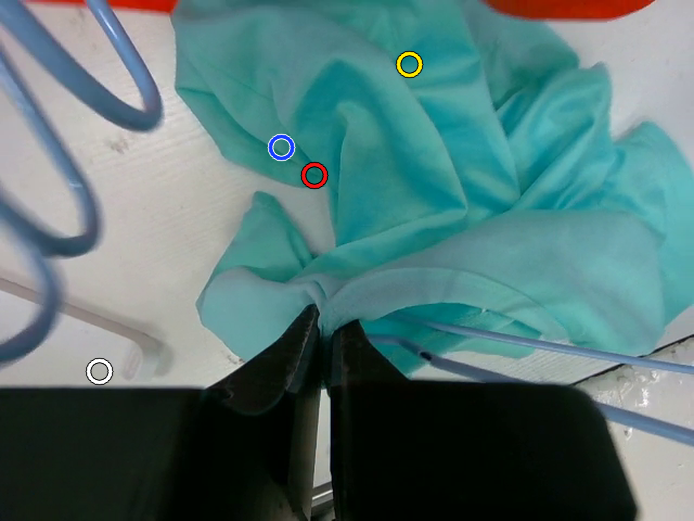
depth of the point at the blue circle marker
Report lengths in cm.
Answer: 29.9 cm.
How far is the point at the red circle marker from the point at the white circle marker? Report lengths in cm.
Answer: About 23.5 cm apart.
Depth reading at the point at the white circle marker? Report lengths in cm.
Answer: About 34.3 cm from the camera.
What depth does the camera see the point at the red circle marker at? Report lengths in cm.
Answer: Somewhere near 31.5 cm.
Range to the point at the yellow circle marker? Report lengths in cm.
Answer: Maybe 27.2 cm.
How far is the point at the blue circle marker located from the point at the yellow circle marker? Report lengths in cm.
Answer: They're about 10.2 cm apart.
